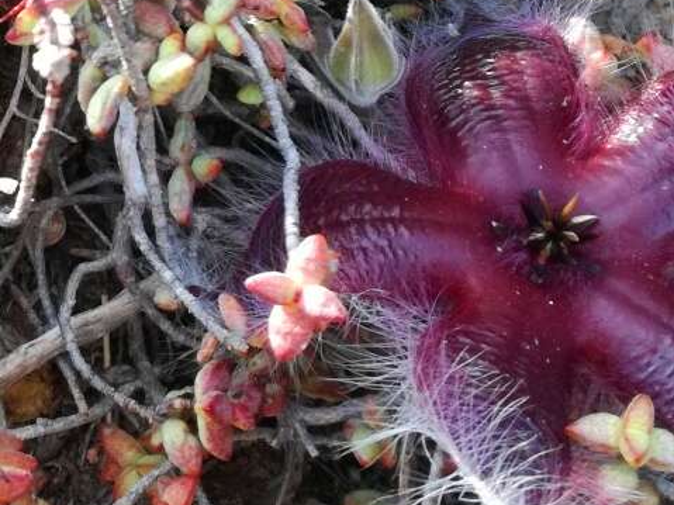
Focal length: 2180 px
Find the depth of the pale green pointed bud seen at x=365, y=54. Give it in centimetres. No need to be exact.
Depth: 34 cm.
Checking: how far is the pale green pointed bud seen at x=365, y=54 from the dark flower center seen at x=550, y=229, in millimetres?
It comes to 39 mm.
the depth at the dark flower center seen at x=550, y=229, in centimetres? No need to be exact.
That's 33 cm.
